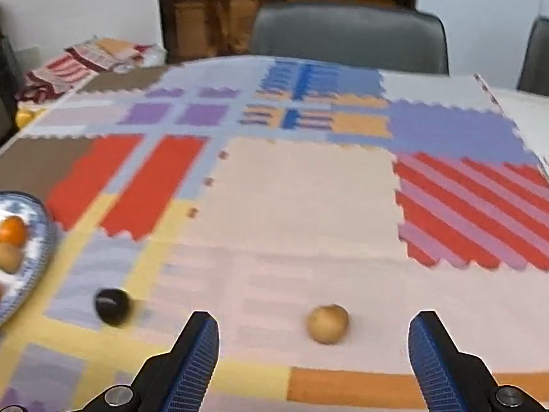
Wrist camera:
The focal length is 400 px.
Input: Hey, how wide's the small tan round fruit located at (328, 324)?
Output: 2.9 centimeters
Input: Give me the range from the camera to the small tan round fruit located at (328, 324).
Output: 24.1 centimeters
